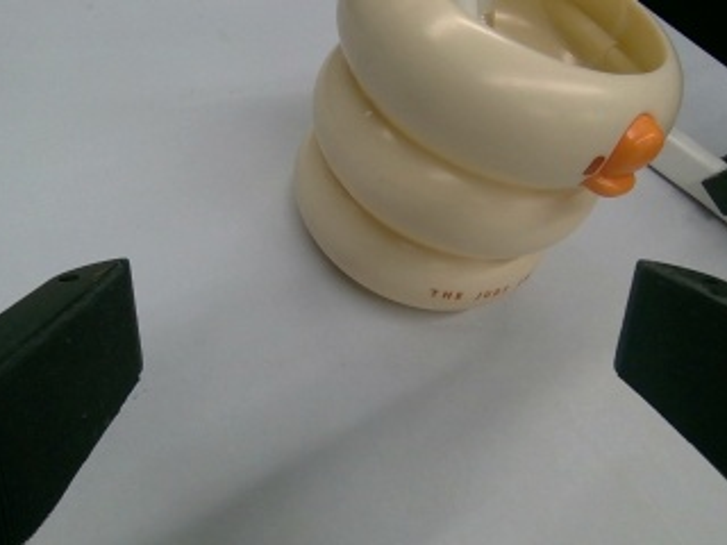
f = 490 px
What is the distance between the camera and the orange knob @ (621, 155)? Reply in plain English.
The camera is separated from the orange knob @ (621, 155) by 12.1 centimetres.
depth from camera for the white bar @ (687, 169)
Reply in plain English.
The photo places the white bar @ (687, 169) at a depth of 28.2 centimetres.
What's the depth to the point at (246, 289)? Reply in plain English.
In this image, the depth of the point at (246, 289) is roughly 16.8 centimetres.
